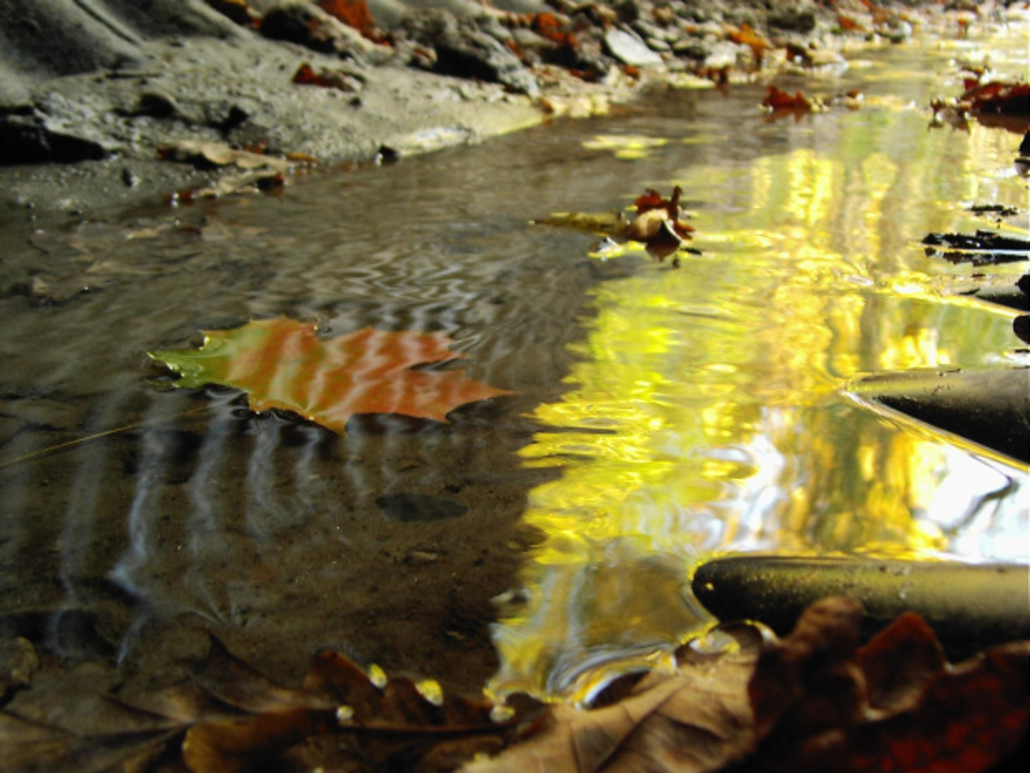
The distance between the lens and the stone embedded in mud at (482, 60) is 134.0 centimeters.
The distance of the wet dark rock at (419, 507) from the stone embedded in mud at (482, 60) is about 102.1 centimeters.
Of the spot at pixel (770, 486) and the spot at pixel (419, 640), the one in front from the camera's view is the spot at pixel (419, 640).
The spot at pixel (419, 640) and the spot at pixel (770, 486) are 12.5 centimeters apart.
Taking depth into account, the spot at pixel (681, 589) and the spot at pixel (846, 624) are 7.6 centimeters apart.
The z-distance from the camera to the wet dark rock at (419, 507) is 39.5 centimeters.
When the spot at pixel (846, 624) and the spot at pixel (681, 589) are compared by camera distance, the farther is the spot at pixel (681, 589).
